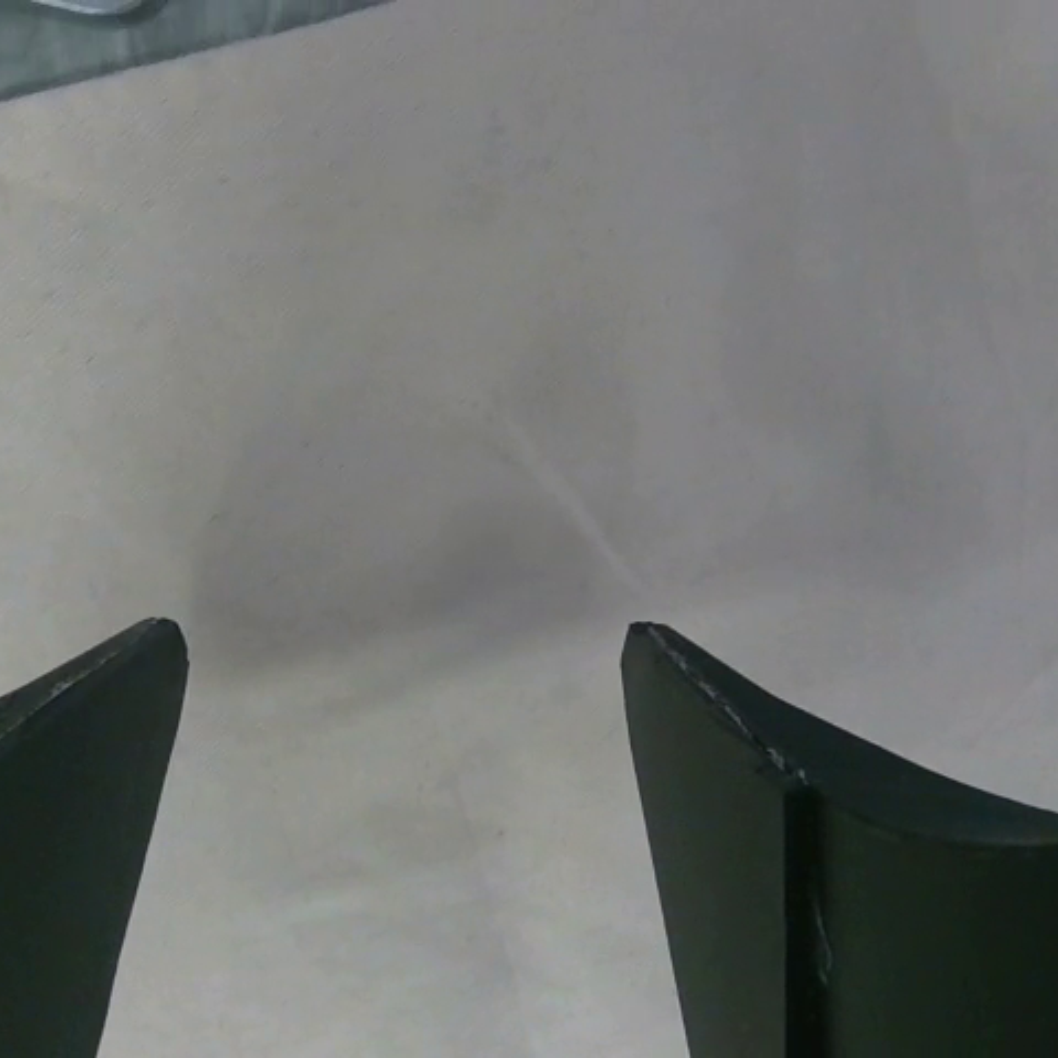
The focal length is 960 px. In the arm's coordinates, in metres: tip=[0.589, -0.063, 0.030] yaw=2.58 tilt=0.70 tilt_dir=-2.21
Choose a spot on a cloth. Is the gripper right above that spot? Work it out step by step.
Cloth: at (439, 331)
Where the gripper would land: (402, 615)
Error right in the picture ≈ 0.007 m
Error up in the picture ≈ 0.048 m
Picture right, in the arm's axes = (cos(yaw), sin(yaw)) = (cos(2.58), sin(2.58)) = (-0.846, 0.533)
Picture up, in the arm's axes = (-sin(yaw), cos(yaw)) = (-0.533, -0.846)
Move = error right × picture right + error up × picture up = 0.007 × (-0.846, 0.533) + 0.048 × (-0.533, -0.846) = (-0.032, -0.037) m
New position = tip + move = (0.589, -0.063) + (-0.032, -0.037) = (0.557, -0.100) m
Length of the move = √((-0.032)² + (-0.037)²) = 0.049 m
Lined up (within 0.02 m)? 0.049 ≥ 0.02, so no
